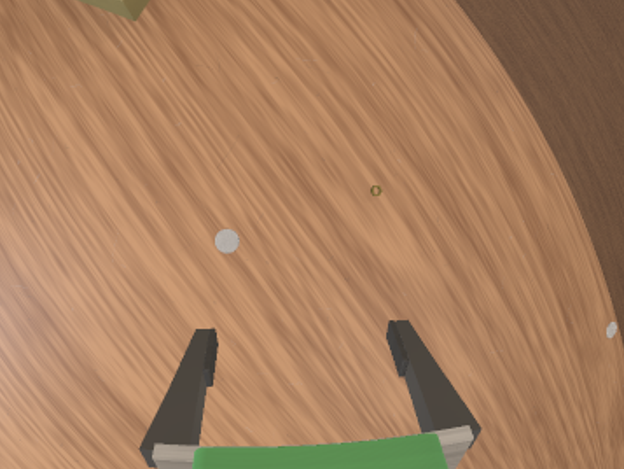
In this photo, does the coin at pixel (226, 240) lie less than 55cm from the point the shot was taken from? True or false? True
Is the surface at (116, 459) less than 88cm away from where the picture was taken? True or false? True
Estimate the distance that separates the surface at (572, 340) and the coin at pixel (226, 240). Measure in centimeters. 44.9
